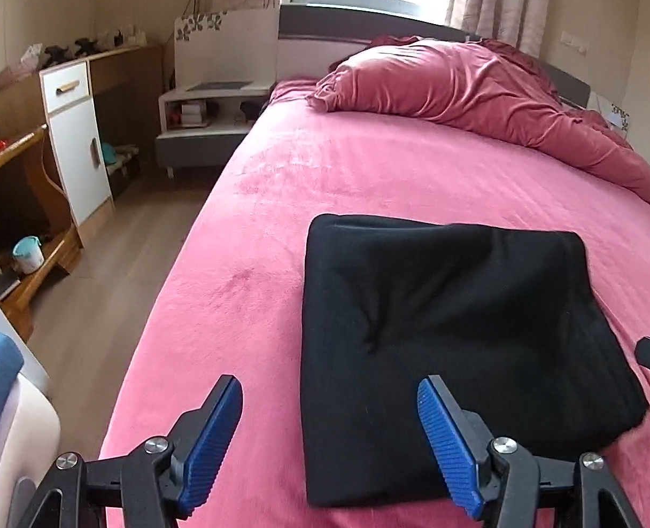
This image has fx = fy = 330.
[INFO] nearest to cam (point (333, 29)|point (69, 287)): Point (69, 287)
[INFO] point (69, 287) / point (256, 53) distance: 136 cm
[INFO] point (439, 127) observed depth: 89 cm
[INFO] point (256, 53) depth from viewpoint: 139 cm
